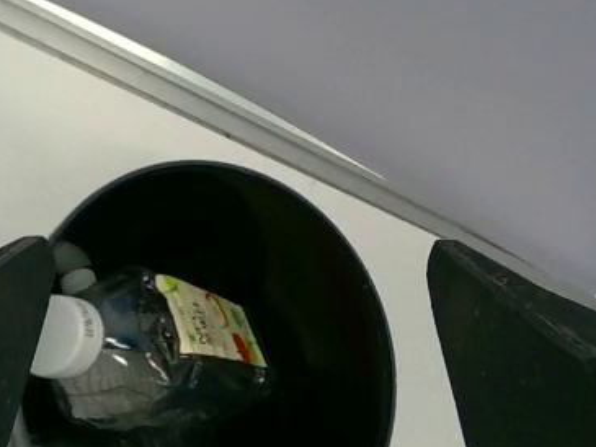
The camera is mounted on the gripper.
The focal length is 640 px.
what's the side-to-side gap from the fingers to the white cap at (72, 327)
=> left 0.085 meters
Distance the end effector must still advance to draw level with the white cap at (72, 327)?
=> 0.054 meters
